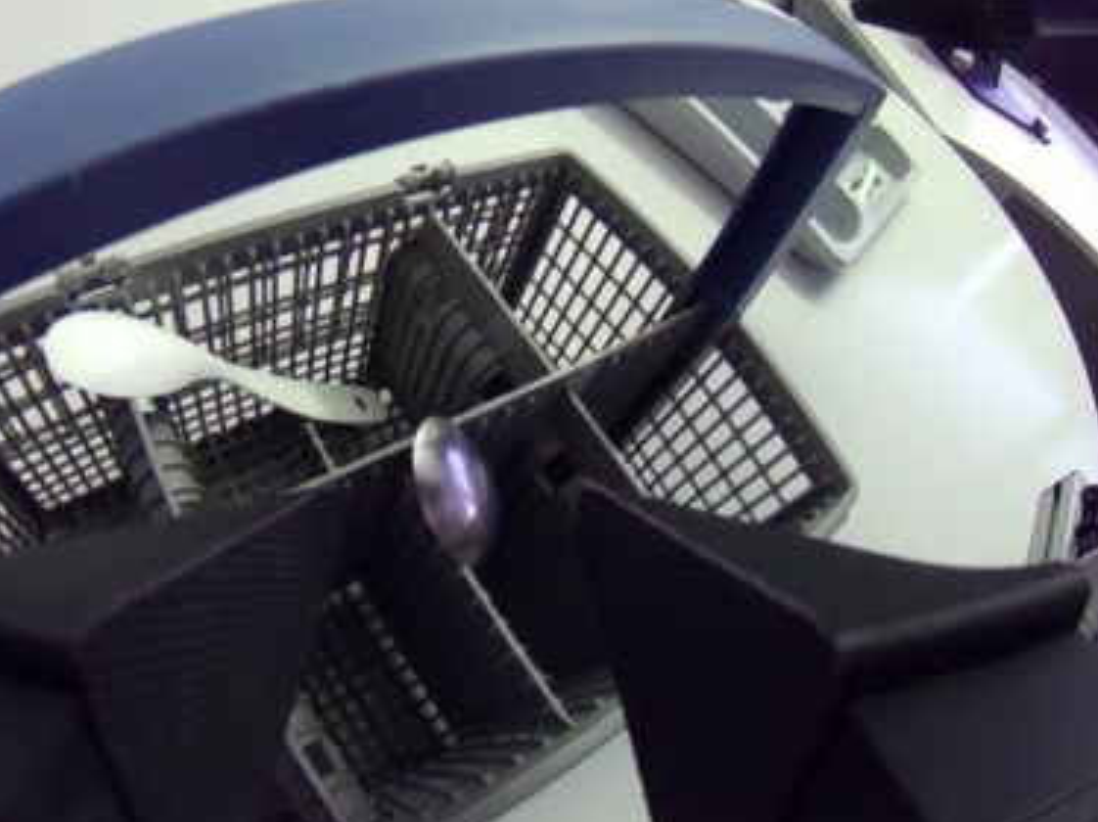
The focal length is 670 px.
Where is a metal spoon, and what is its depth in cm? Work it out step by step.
Location: (450, 482)
Edge pixels: (420, 508), (491, 472)
Apparent size = sqrt((491 - 420)**2 + (508 - 472)**2) = 80 px
Actual size ~ 1.7 cm
Distance = focal length * actual size / apparent size = 670 * 1.7 / 80 = 14.2 cm
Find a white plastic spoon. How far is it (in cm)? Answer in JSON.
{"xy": [180, 374], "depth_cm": 16.0}
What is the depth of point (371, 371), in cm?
25.1
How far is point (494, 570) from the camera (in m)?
0.221
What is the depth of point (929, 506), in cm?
31.7
